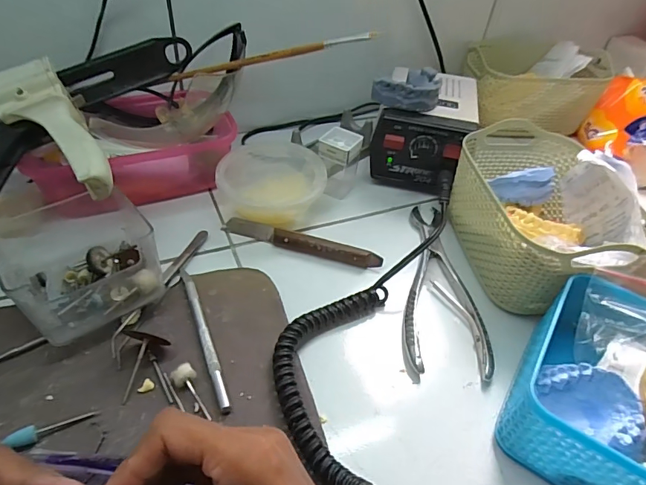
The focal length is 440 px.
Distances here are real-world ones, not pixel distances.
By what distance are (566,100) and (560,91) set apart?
0.046ft

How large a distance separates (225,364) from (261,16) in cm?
55.4

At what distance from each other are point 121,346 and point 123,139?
7.14 inches

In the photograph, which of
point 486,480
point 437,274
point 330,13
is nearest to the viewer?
point 486,480

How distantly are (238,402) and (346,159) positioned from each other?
0.25 metres

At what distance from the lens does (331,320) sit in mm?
342

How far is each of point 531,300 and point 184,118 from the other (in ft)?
1.14

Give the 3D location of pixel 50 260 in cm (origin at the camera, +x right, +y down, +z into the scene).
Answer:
(-21.9, 1.5, 34.9)

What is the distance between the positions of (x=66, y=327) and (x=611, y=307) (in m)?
0.38

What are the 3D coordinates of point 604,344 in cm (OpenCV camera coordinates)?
(19.7, 7.2, 31.2)

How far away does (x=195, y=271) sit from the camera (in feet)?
1.23

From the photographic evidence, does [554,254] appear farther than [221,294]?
No

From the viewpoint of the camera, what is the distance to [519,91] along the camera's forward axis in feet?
1.88

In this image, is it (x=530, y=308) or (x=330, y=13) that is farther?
(x=330, y=13)

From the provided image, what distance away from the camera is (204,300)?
0.35 m

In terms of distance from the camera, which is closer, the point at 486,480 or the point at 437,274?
the point at 486,480

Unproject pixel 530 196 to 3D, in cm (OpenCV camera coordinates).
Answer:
(18.9, -4.2, 40.9)

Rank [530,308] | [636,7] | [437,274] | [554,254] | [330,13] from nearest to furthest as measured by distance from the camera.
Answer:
1. [554,254]
2. [530,308]
3. [437,274]
4. [330,13]
5. [636,7]

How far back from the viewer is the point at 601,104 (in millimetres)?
579

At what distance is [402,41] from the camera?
70.0 centimetres

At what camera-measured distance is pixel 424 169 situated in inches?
18.16

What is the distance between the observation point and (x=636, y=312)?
305 millimetres

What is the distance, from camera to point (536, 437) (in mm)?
260
